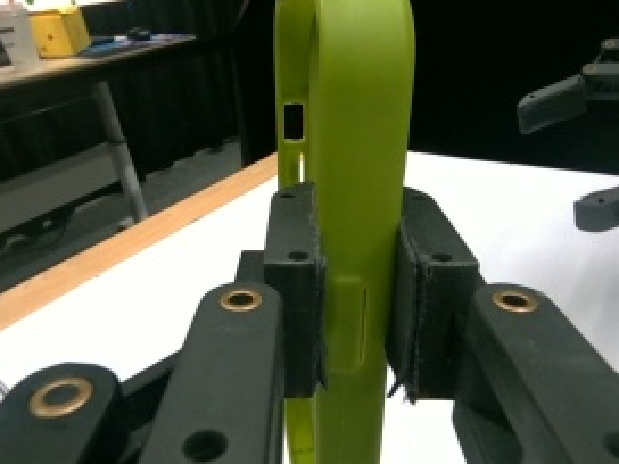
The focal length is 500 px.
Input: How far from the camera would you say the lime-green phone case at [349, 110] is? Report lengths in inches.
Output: 3.3 inches.
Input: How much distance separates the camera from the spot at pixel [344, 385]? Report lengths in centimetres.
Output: 10.2 centimetres.
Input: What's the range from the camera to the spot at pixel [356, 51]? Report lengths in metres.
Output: 0.080 metres.
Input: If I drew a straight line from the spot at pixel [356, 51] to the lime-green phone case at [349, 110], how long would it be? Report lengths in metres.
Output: 0.009 metres.
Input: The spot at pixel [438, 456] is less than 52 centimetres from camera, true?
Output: Yes.
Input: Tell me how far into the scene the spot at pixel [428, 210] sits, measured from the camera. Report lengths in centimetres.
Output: 10.1 centimetres.
